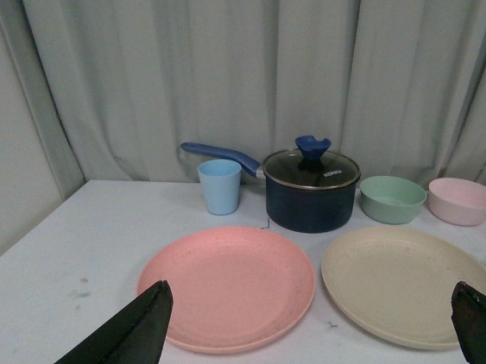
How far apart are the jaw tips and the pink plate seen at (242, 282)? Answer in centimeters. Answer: Estimated at 37.8 cm.
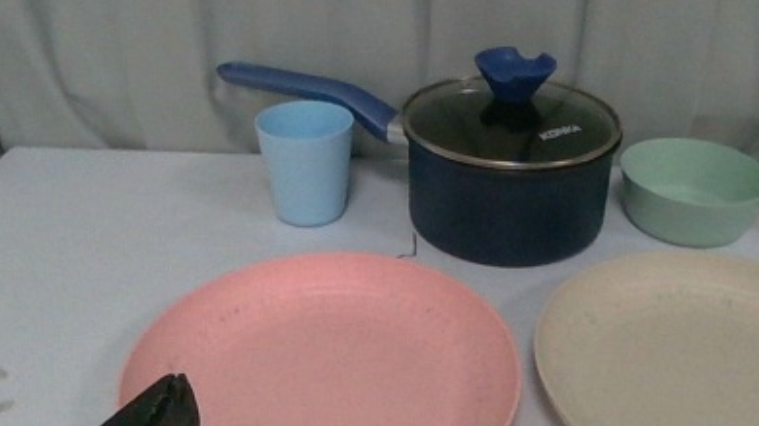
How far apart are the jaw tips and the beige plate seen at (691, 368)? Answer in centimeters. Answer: Estimated at 41.6 cm.
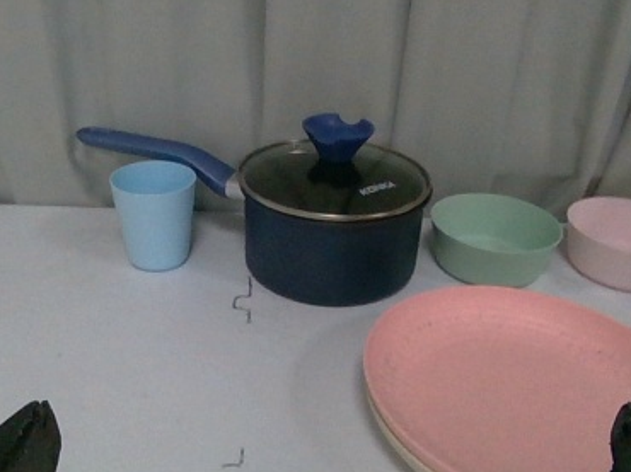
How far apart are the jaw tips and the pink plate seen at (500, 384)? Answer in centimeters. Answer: Estimated at 42.2 cm.
